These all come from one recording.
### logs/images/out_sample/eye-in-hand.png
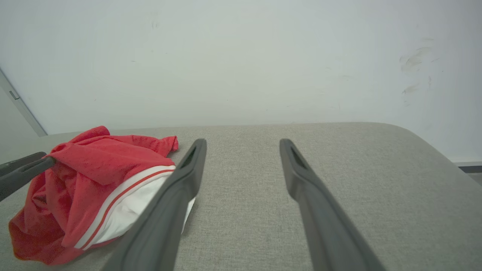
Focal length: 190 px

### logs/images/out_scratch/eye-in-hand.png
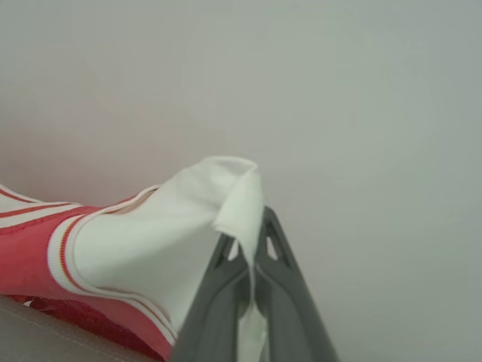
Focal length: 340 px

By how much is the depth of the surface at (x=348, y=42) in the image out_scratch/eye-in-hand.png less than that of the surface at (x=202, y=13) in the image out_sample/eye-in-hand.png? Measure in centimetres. 27.6cm
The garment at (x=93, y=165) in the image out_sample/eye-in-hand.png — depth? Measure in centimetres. 21.3cm
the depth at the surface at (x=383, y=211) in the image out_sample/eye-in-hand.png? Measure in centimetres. 23.8cm
